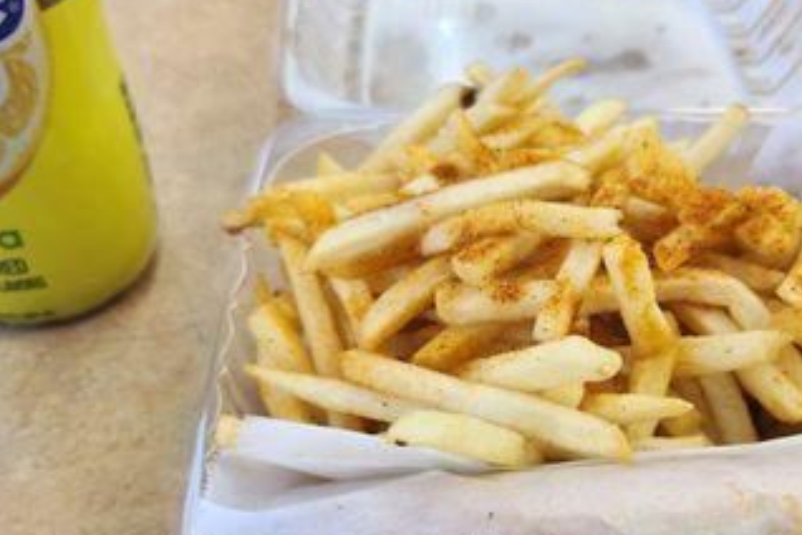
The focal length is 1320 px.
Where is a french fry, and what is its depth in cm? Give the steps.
Position in the image: (490, 405)
Edges: (341, 359), (629, 447)
Apparent size = sqrt((629 - 341)^2 + (447 - 359)^2) = 301 px
Actual size: about 6.6 cm
Distance = focal length * actual size / apparent size = 1320 * 6.6 / 301 = 28.9 cm
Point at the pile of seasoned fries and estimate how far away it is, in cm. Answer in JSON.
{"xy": [568, 283], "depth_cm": 29.8}
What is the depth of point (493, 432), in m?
0.285
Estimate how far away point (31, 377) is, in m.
0.381
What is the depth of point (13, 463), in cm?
35.7
